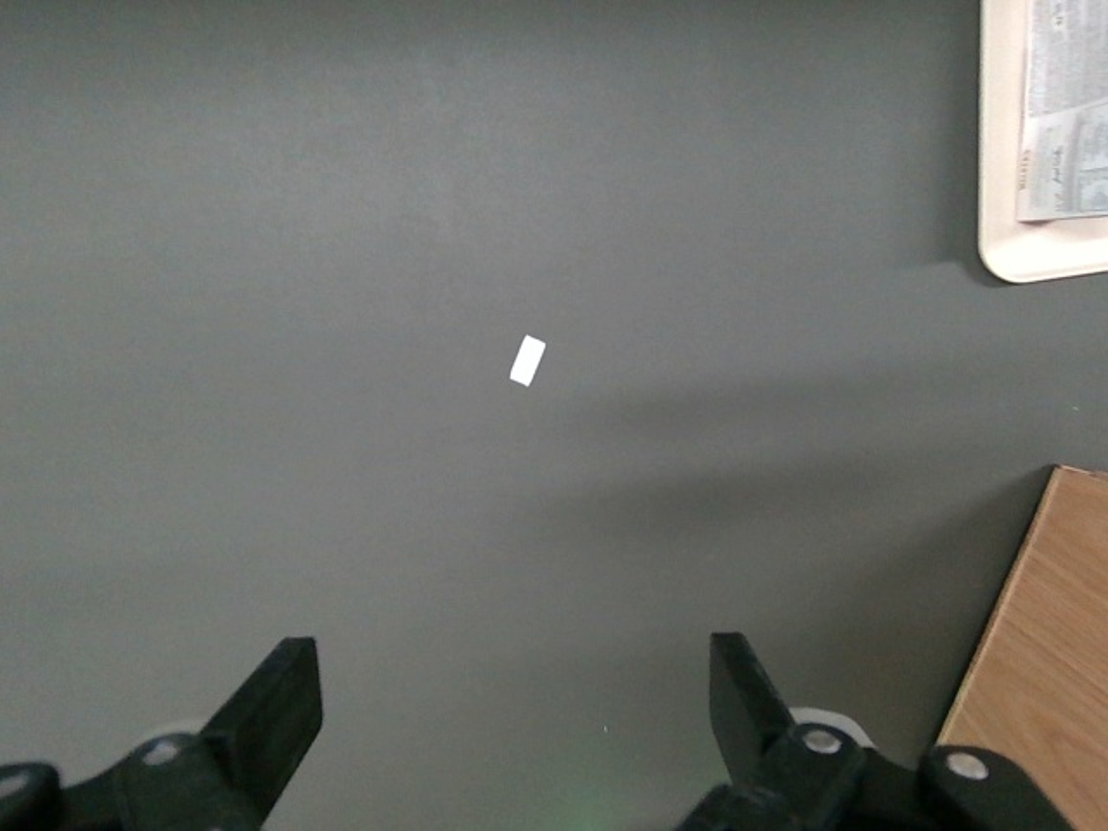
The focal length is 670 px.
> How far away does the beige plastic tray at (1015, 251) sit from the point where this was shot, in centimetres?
Somewhere near 51.2 cm.
